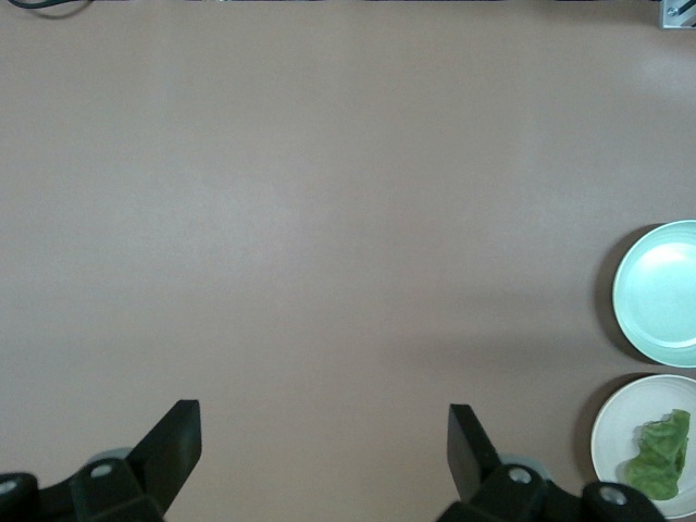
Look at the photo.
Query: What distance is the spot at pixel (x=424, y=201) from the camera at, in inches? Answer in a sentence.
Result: In camera coordinates, the spot at pixel (x=424, y=201) has a depth of 23.1 inches.
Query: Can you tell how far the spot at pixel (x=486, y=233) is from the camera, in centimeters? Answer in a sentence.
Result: The distance between the lens and the spot at pixel (x=486, y=233) is 58.5 centimeters.
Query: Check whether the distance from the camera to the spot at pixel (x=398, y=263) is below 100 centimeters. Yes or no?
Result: Yes.
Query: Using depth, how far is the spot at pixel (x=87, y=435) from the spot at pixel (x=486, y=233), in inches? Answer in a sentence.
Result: A straight line from the spot at pixel (x=87, y=435) to the spot at pixel (x=486, y=233) would be 25.2 inches long.
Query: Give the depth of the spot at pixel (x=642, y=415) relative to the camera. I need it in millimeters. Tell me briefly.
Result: The spot at pixel (x=642, y=415) sits 581 millimeters from the camera.
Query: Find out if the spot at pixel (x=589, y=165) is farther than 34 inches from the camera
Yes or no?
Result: No.
